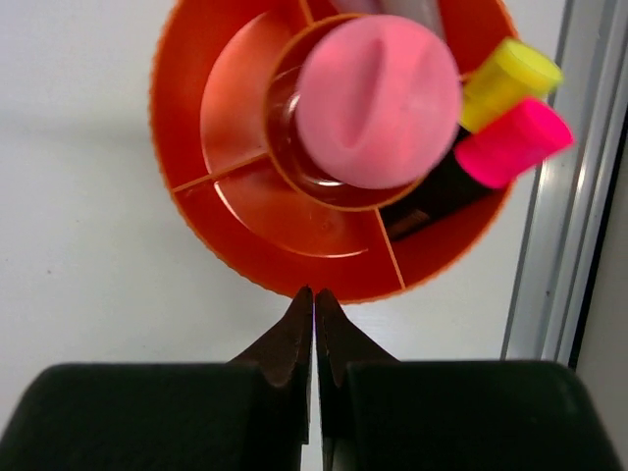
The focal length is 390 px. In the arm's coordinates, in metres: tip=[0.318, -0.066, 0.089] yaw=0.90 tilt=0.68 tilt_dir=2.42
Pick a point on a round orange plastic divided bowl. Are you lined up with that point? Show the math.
Round orange plastic divided bowl: at (287, 237)
Where the gripper would land, going straight down: (311, 271)
Offset right in the picture ≈ -0.012 m
Offset up in the picture ≈ 0.013 m
Picture right, in the arm's axes = (cos(yaw), sin(yaw)) = (cos(0.90), sin(0.90)) = (0.622, 0.783)
Picture up, in the arm's axes = (-sin(yaw), cos(yaw)) = (-0.783, 0.622)
Move = offset right × picture right + offset up × picture up = -0.012 × (0.622, 0.783) + 0.013 × (-0.783, 0.622) = (-0.018, -0.001) m
Target = tip + move = (0.318, -0.066) + (-0.018, -0.001) = (0.300, -0.067) m
Length of the move = √((-0.018)² + (-0.001)²) = 0.018 m
Lined up (within 0.02 m)? 0.018 < 0.02, so yes
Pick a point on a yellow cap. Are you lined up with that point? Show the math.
Yellow cap: at (517, 73)
Where the gripper would land, going straight down: (311, 271)
Offset right in the picture ≈ 0.059 m
Offset up in the picture ≈ 0.076 m
Picture right, in the arm's axes = (cos(yaw), sin(yaw)) = (cos(0.90), sin(0.90)) = (0.622, 0.783)
Picture up, in the arm's axes = (-sin(yaw), cos(yaw)) = (-0.783, 0.622)
Move = offset right × picture right + offset up × picture up = 0.059 × (0.622, 0.783) + 0.076 × (-0.783, 0.622) = (-0.023, 0.093) m
Target = tip + move = (0.318, -0.066) + (-0.023, 0.093) = (0.295, 0.027) m
Length of the move = √((-0.023)² + 0.093²) = 0.096 m
Lined up (within 0.02 m)? 0.096 ≥ 0.02, so no
